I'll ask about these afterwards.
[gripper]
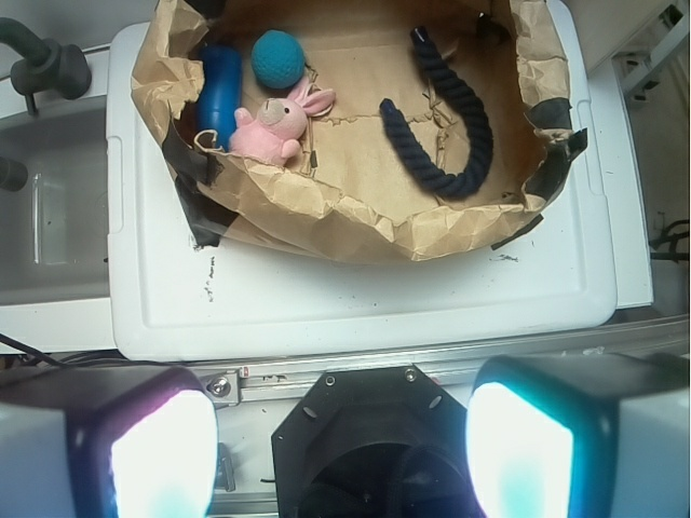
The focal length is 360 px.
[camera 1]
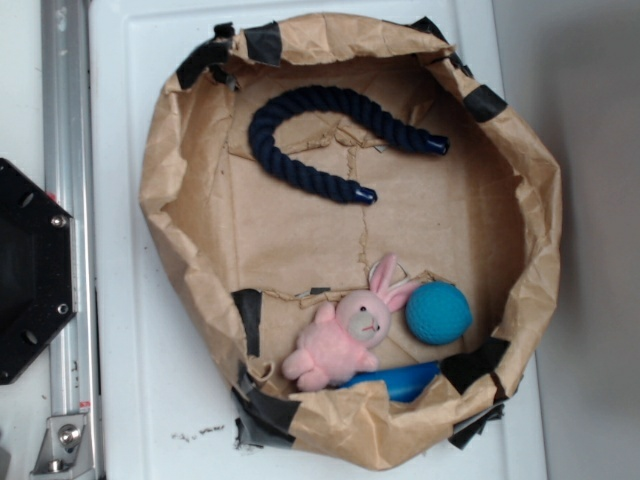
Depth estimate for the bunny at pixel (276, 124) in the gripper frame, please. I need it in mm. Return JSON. {"estimate_mm": 263}
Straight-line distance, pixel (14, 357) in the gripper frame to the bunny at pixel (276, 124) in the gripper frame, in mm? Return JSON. {"estimate_mm": 308}
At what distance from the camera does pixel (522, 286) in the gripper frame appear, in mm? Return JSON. {"estimate_mm": 287}
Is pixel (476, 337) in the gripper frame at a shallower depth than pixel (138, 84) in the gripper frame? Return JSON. {"estimate": false}
